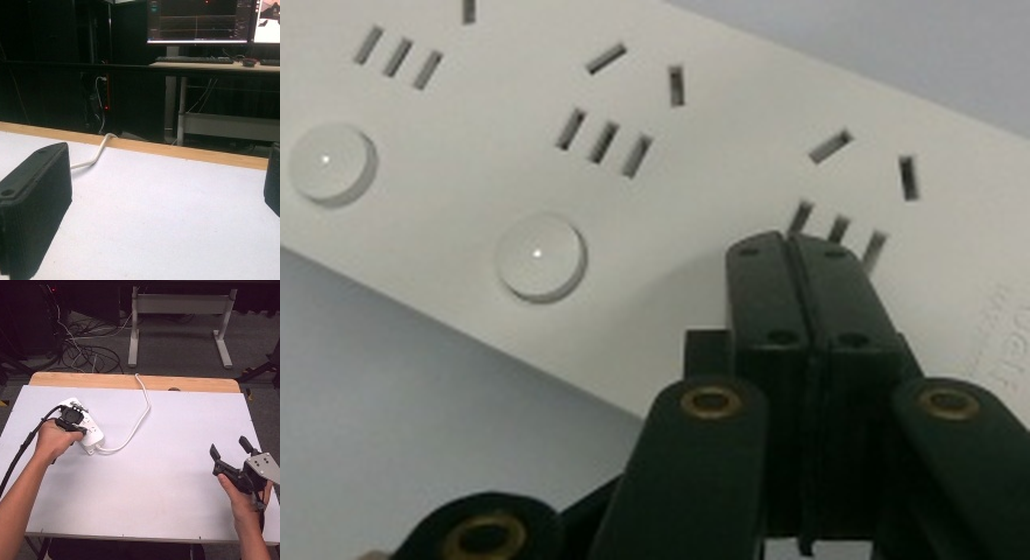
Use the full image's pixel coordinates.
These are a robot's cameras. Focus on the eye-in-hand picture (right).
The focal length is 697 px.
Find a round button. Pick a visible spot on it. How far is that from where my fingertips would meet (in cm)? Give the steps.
Where the fingertips would meet: pixel (798, 369), depth: about 11.2 cm
Round button: pixel (541, 254), depth: about 11.5 cm
Ahead = object depth - fingertip depth = 11.5 - 11.2 = 0.3 cm
Right of the fingertips: about -4.2 cm
Down from the fingertips: about -1.9 cm
Distance = sqrt(ahead^2 + right^2 + down^2) = sqrt(0.3^2 + (-4.2)^2 + (-1.9)^2) = 4.6 cm
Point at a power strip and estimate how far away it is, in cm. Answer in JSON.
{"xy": [537, 123], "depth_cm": 12.2}
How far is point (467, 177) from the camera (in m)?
0.12
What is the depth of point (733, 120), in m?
0.12
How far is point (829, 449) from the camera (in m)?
0.08
